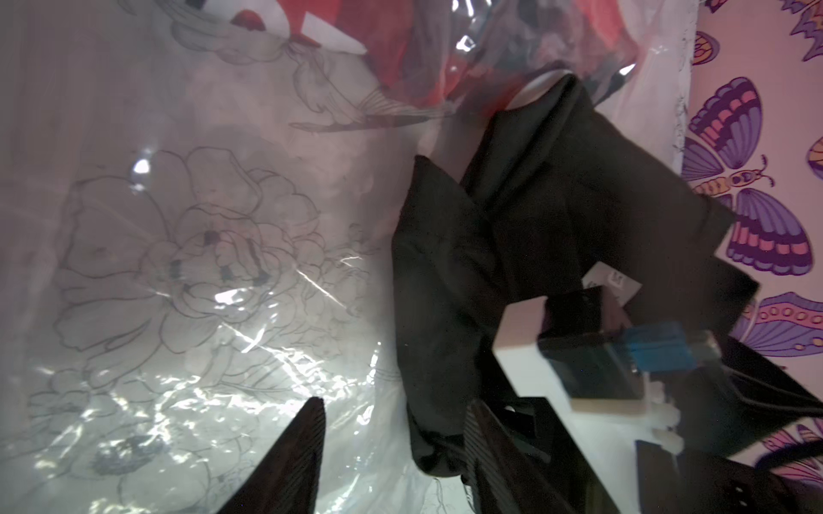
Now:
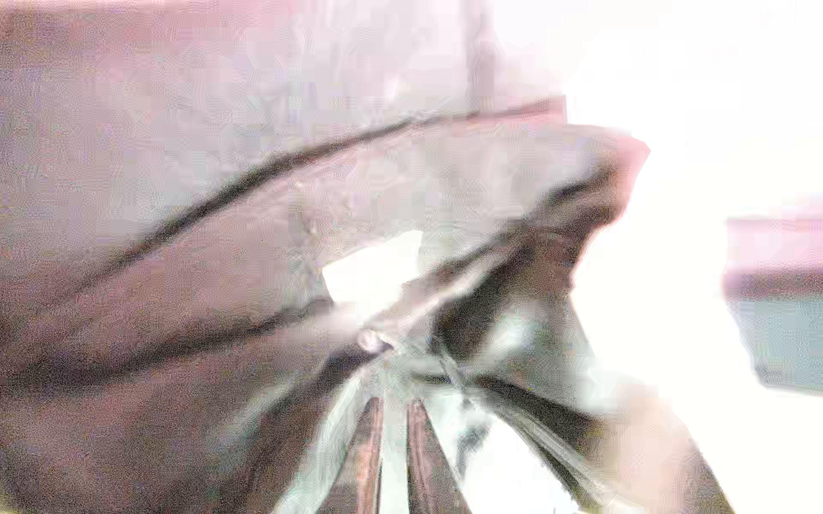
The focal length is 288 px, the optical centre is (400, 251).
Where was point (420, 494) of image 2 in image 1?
moved
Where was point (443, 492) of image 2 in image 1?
moved
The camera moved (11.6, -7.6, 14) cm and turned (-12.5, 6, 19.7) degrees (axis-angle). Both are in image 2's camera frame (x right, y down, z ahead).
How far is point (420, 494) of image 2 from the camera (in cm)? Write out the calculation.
In image 1: it moved, so can't triangulate
Depth by eye: about 6.1 cm
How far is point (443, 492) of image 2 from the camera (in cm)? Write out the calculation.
In image 1: it moved, so can't triangulate
Depth by eye: about 5.9 cm
